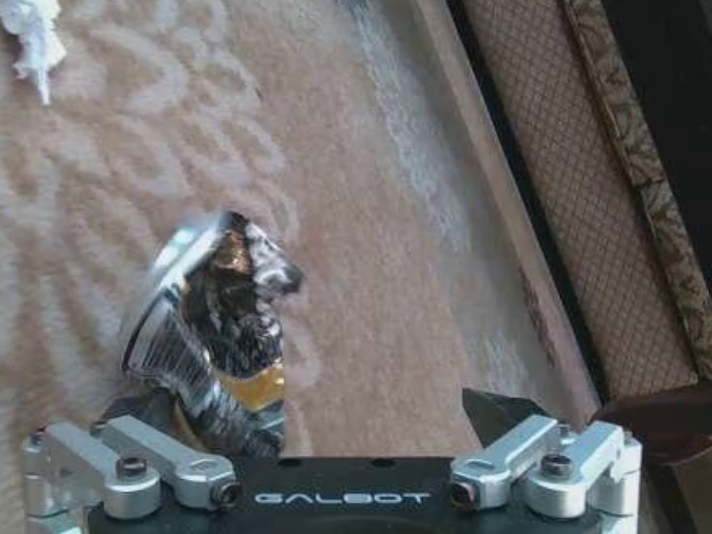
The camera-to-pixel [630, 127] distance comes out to 1.6 metres.
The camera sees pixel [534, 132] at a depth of 1.7 metres.
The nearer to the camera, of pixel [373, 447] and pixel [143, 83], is pixel [143, 83].
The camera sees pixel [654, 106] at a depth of 1.3 metres.
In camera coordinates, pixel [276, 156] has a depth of 0.4 metres.
